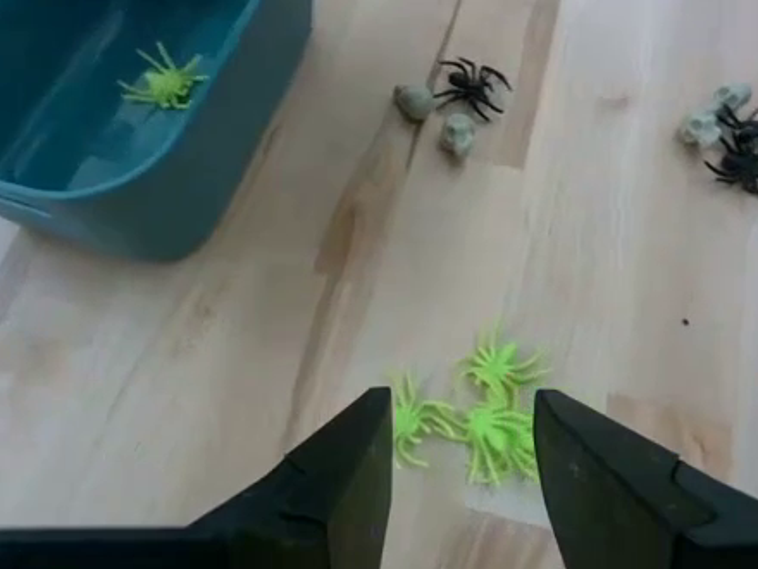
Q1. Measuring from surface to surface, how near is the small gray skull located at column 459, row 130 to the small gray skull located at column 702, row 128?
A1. about 9 centimetres

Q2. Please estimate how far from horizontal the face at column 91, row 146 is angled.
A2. about 2 deg

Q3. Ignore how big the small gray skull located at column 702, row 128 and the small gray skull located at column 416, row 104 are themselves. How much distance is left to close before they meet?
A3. about 10 centimetres

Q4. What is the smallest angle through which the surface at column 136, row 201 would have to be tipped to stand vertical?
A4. about 12 deg

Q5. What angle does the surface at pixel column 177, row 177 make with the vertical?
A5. about 11 deg

